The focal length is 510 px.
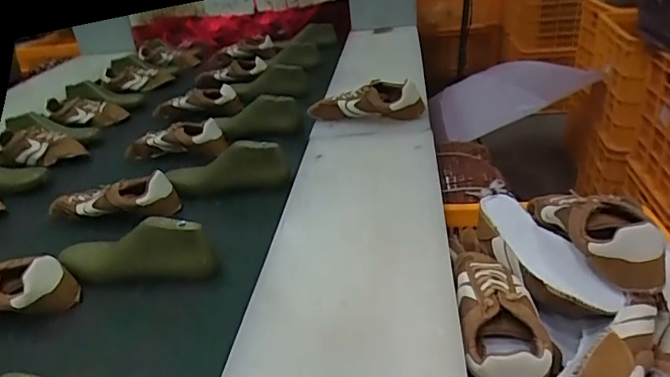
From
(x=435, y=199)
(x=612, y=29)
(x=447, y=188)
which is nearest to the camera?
(x=435, y=199)

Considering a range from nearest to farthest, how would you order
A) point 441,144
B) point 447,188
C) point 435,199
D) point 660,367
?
1. point 660,367
2. point 435,199
3. point 447,188
4. point 441,144

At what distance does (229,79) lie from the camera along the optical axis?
152.2cm

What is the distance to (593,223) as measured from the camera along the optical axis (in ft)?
2.031

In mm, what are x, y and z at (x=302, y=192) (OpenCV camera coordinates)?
(-55, 7, 867)

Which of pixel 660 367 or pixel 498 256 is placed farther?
pixel 498 256

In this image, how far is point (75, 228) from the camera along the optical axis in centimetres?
89.2

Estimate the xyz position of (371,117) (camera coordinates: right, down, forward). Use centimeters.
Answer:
(7.3, -14.4, 102.6)

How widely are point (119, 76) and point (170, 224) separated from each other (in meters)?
1.104

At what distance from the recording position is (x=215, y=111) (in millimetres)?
1304

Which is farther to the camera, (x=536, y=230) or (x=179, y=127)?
(x=179, y=127)

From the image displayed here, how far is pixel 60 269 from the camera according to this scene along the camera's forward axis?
71.0cm

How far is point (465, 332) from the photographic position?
57.3 centimetres

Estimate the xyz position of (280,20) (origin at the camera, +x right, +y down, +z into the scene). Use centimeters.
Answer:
(-21.7, -67.1, 202.3)

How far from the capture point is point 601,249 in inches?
23.20

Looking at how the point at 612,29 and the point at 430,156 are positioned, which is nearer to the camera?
the point at 430,156

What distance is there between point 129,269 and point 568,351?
60.2 cm

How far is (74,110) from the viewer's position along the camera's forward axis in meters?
1.351

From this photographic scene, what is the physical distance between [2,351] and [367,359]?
48.5 centimetres

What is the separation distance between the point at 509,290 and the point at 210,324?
389 mm

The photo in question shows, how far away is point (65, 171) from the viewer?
43.55 inches

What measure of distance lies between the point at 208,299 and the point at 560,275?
0.470m

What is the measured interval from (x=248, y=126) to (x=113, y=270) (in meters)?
0.529
